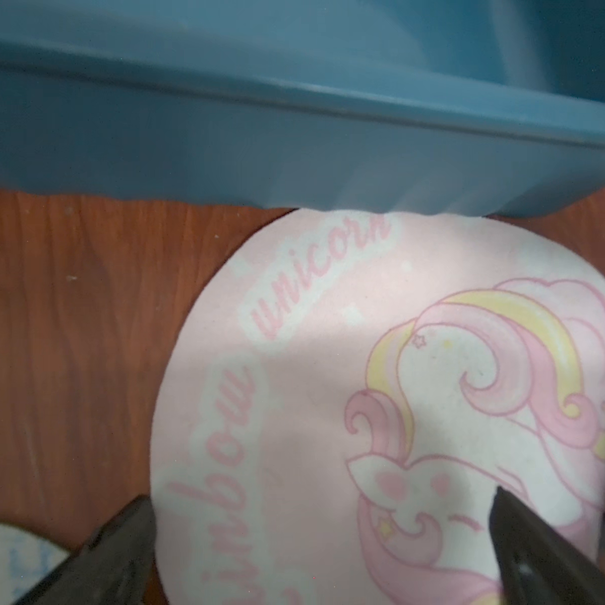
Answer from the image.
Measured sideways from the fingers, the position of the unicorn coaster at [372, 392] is 0.017 metres right.
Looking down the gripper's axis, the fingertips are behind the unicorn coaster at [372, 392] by 0.035 metres.
